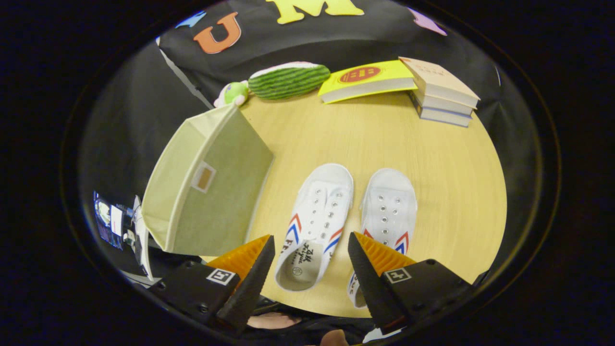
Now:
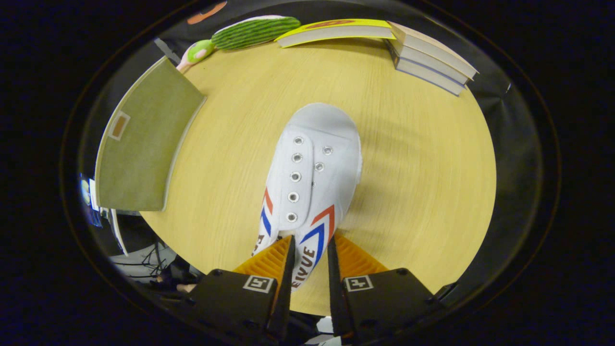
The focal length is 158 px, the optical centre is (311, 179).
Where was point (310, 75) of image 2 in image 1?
[363, 136]
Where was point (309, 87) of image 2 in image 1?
[366, 147]
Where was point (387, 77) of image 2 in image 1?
[416, 126]
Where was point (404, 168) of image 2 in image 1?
[439, 199]
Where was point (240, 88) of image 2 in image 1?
[306, 147]
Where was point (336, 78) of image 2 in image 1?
[382, 137]
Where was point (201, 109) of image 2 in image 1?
[270, 164]
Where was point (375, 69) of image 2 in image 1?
[406, 123]
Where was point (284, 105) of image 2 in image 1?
[353, 164]
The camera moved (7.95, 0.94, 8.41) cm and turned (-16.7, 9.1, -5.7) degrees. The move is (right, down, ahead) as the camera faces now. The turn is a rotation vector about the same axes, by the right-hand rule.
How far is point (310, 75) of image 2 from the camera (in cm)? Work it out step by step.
In image 1: (363, 136)
Lens distortion: too large to triangulate
Depth by eye ≈ 20.7 cm
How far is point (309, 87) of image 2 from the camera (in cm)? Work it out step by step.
In image 1: (366, 147)
Lens distortion: too large to triangulate
Depth by eye ≈ 20.2 cm
